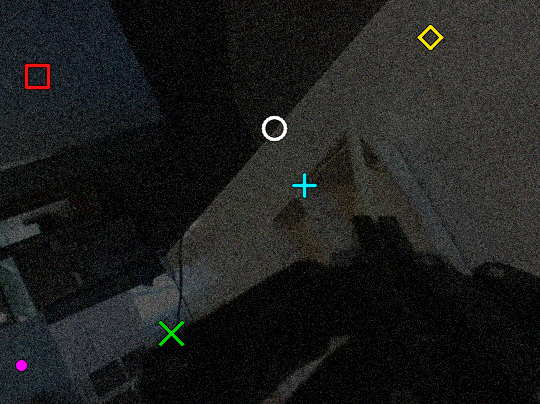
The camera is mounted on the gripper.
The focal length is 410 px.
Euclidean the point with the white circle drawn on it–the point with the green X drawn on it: 1.2 metres
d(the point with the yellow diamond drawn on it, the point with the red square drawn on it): 3.7 metres
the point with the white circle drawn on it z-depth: 2.3 metres
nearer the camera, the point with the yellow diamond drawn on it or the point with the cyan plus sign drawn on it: The point with the yellow diamond drawn on it
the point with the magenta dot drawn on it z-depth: 1.6 metres
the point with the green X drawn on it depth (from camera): 1.7 metres
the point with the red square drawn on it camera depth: 3.4 metres
